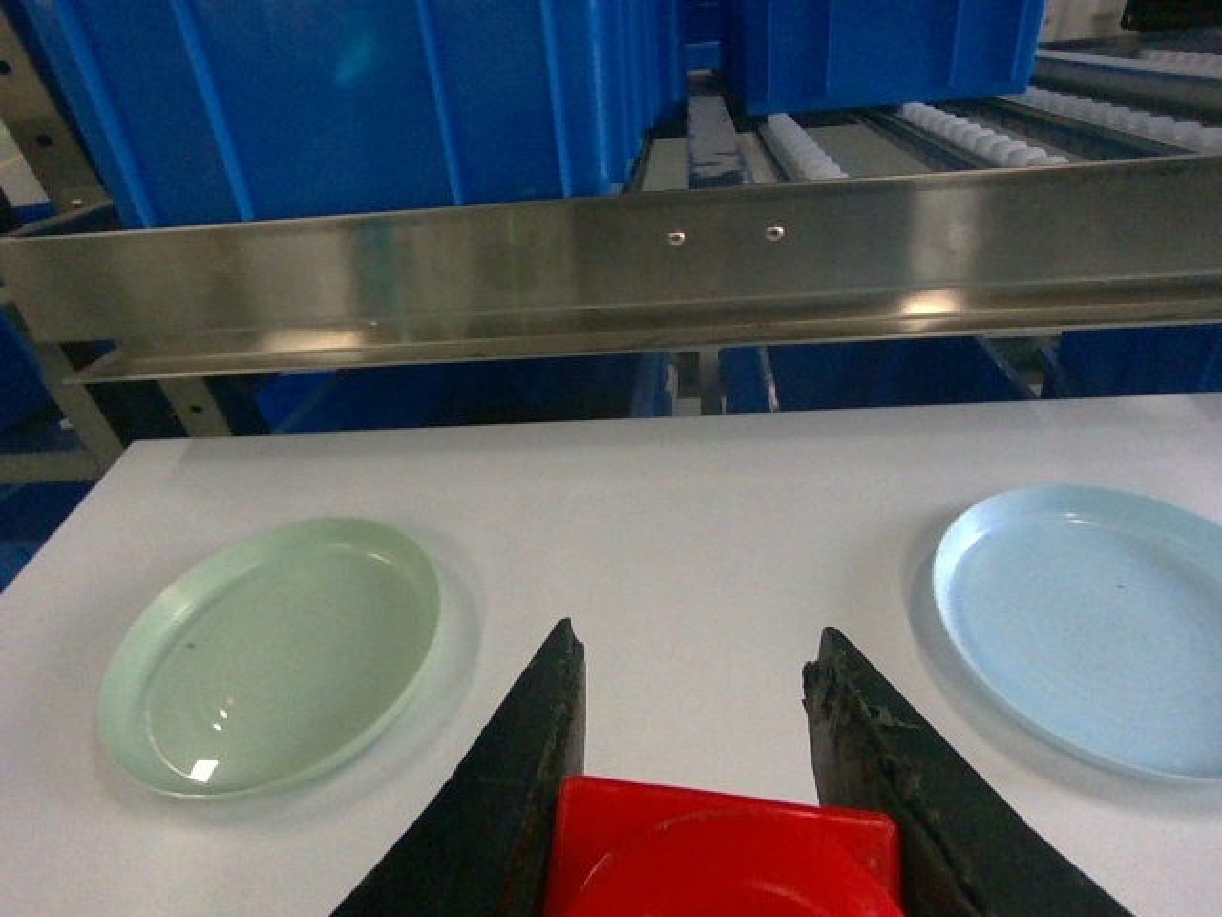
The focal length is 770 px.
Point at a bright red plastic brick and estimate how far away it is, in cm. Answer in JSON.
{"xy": [726, 858], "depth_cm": 6.5}
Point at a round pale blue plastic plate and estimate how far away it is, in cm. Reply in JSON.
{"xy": [1093, 621], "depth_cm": 39.9}
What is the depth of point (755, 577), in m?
0.45
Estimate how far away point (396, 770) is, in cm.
36.7
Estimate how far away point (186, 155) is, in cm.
44.5
